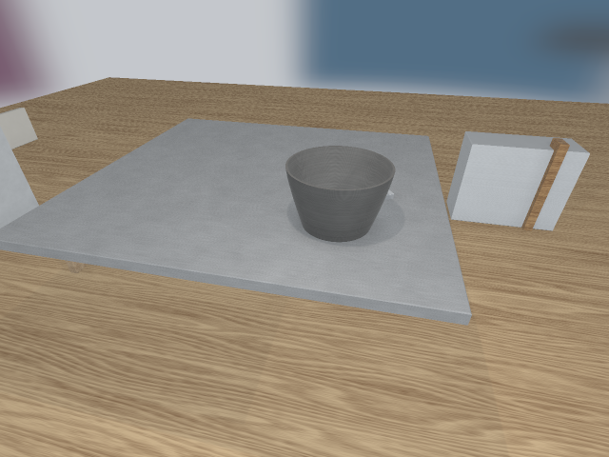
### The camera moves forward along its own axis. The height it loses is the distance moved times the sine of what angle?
34 degrees

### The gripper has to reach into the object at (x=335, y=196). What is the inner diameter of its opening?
0.226 m

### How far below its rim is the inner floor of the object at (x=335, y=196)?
0.142 m

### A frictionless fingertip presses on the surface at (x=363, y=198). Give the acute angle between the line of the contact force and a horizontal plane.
11 degrees

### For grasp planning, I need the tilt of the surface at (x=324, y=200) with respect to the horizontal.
79 degrees

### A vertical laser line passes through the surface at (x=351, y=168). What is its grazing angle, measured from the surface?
13 degrees

